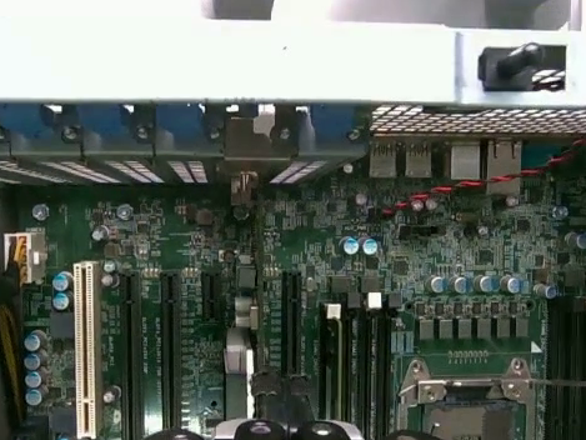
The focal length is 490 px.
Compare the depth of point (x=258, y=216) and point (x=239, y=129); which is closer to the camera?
point (x=239, y=129)

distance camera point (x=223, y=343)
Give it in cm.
24.6 cm

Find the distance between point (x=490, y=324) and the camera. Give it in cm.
26.3 cm

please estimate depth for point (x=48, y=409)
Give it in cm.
23.2 cm

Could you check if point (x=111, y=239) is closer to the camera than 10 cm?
no

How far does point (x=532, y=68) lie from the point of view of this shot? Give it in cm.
11.2 cm

